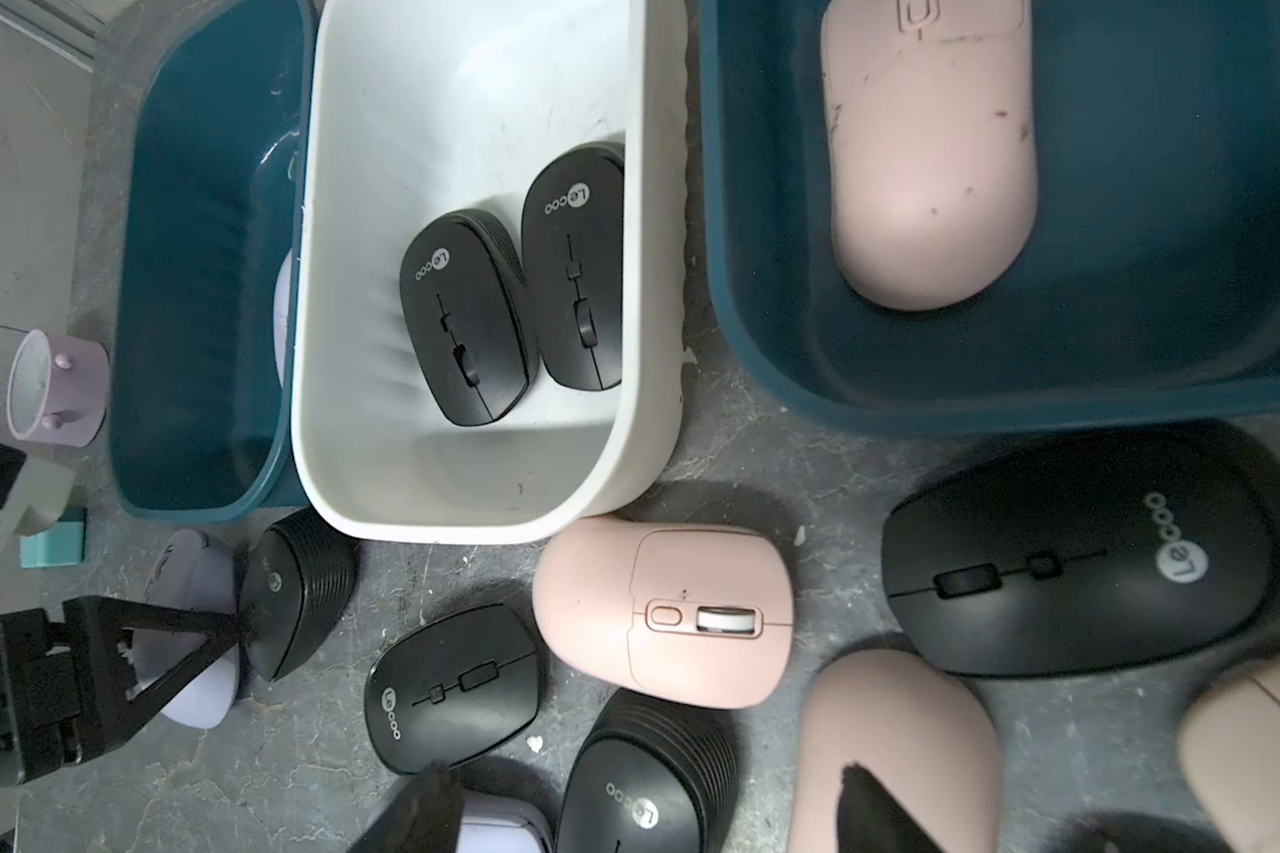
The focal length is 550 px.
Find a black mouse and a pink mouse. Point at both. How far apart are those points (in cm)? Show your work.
Black mouse: at (651, 784), depth: about 18.7 cm
Pink mouse: at (662, 606), depth: about 18.6 cm
Difference in the image plane: about 5.7 cm
Depth difference = 18.7 - 18.6 = 0.1 cm
Straight-line distance = sqrt(difference in the image plane^2 + depth difference^2) = sqrt(5.7^2 + 0.1^2) = 5.7 cm
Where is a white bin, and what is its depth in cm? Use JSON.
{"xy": [471, 78], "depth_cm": 28.0}
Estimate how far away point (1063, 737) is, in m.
0.164
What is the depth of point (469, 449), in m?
0.267
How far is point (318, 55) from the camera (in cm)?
24.0
